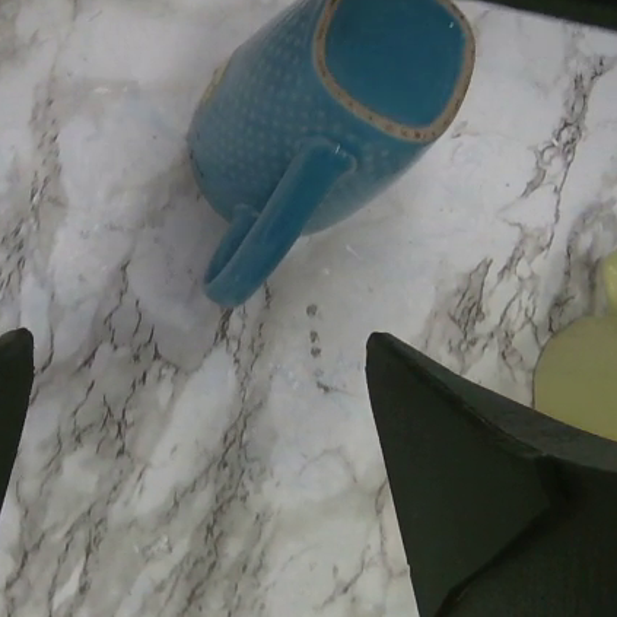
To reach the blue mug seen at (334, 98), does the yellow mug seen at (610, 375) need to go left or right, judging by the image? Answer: left
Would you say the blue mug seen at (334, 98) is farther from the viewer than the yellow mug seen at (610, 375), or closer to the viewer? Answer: closer
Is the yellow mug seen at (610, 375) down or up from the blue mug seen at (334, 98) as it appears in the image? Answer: down
